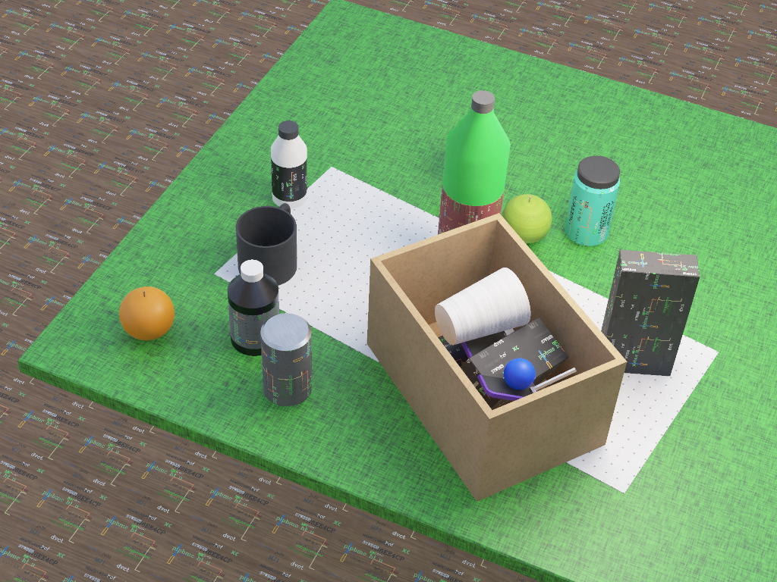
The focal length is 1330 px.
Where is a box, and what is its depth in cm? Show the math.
Location: (650, 308)
Edges: (608, 301), (686, 320)
Size in pixels = √((686 - 608)² + (320 - 301)²) = 80 px
Physical size ≈ 10.9 cm
Distance = focal length × physical size / size in pixels = 1330 × 10.9 / 80 = 181.2 cm
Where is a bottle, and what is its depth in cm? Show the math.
Location: (474, 166)
Edges: (445, 161), (507, 166)
Size in pixels = √((507 - 445)² + (166 - 161)²) = 62 px
Physical size ≈ 8.5 cm
Distance = focal length × physical size / size in pixels = 1330 × 8.5 / 62 = 182.3 cm
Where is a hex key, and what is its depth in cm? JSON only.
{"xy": [550, 381], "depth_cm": 167.7}
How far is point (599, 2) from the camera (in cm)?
414.9
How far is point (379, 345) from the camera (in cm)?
183.4
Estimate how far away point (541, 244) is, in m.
2.032
